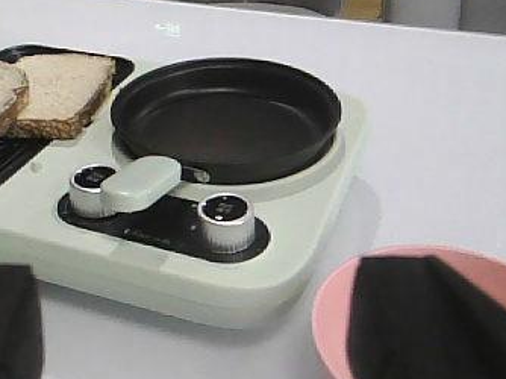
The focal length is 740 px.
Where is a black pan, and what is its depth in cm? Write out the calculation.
Location: (240, 120)
Opposite edges: (112, 120), (338, 120)
Apparent size = 338 - 112 = 226 px
Physical size ≈ 15.7 cm
Depth = focal length × physical size / apparent size = 740 × 15.7 / 226 = 51.4 cm
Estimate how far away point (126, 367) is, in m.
0.42
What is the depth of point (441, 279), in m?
0.09
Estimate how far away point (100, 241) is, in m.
0.43
